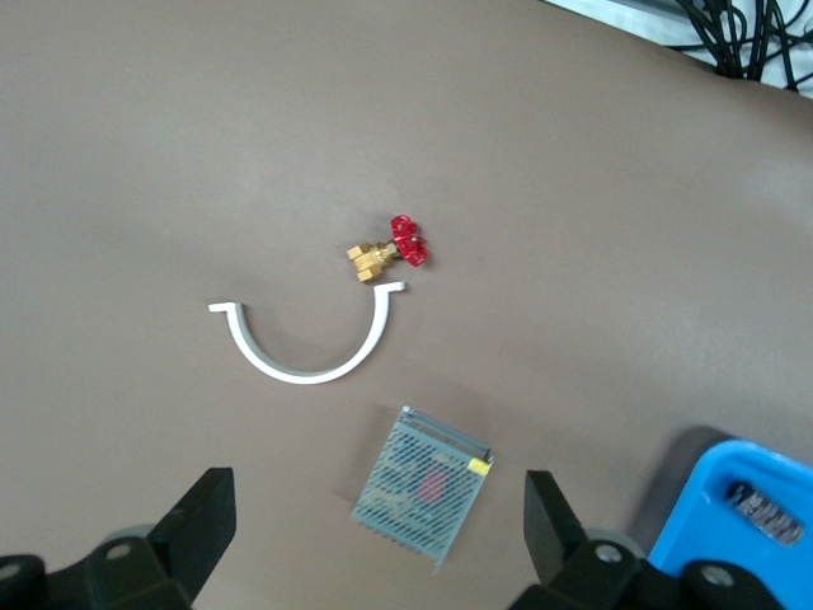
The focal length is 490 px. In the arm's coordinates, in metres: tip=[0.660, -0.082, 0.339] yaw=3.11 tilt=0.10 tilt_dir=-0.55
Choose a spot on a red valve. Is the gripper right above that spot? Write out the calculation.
Red valve: at (410, 244)
Where the gripper would land: (431, 358)
Error right in the picture ≈ -0.015 m
Error up in the picture ≈ 0.112 m
Picture right, in the arm's axes = (cos(yaw), sin(yaw)) = (cos(3.11), sin(3.11)) = (-1.000, 0.032)
Picture up, in the arm's axes = (-sin(yaw), cos(yaw)) = (-0.032, -1.000)
Move = error right * picture right + error up * picture up = -0.015 * (-1.000, 0.032) + 0.112 * (-0.032, -1.000) = (0.011, -0.112) m
Target = tip + move = (0.660, -0.082) + (0.011, -0.112) = (0.671, -0.194) m
Length of the move = sqrt(0.011^2 + (-0.112)^2) = 0.113 m
Lined up (within 0.02 m)? 0.113 >= 0.02, so no
